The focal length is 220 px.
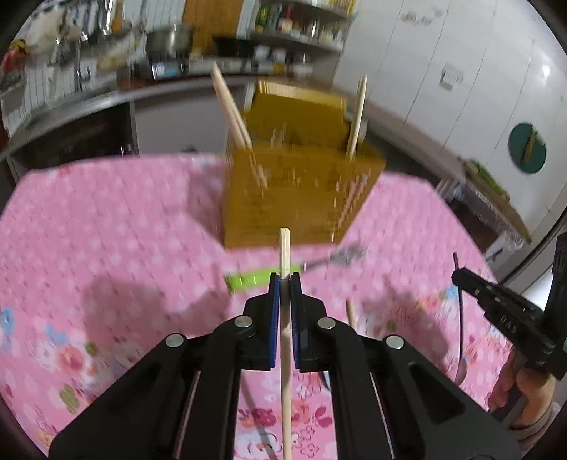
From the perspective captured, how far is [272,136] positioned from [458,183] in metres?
0.989

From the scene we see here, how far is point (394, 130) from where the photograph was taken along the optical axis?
0.870 m

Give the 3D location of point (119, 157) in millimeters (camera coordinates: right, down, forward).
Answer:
(-911, -398, 928)

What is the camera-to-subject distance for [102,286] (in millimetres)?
165

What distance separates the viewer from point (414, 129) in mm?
1095

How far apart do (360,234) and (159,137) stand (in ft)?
3.197

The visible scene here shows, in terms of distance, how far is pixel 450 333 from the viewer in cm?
22.5

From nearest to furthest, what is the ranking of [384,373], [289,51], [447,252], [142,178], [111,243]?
1. [384,373]
2. [111,243]
3. [142,178]
4. [447,252]
5. [289,51]

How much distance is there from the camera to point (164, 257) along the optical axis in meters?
0.211

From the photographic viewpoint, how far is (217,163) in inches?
13.51

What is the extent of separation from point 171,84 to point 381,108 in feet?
4.354

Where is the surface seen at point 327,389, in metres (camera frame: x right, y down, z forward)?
(0.040, 0.147, 0.161)

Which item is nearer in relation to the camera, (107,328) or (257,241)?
(107,328)

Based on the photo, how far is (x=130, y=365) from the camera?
0.129m

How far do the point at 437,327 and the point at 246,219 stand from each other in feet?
0.956

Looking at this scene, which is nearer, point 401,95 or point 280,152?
point 280,152

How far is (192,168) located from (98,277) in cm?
21.8

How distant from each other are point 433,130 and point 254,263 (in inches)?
61.44

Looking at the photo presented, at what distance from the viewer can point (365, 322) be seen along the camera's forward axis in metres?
0.219

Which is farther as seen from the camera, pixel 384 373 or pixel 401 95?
pixel 401 95

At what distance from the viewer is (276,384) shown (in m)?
0.158

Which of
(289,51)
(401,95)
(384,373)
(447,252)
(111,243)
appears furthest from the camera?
(289,51)

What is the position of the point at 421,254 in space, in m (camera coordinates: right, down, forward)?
(0.237, 0.043, 0.324)
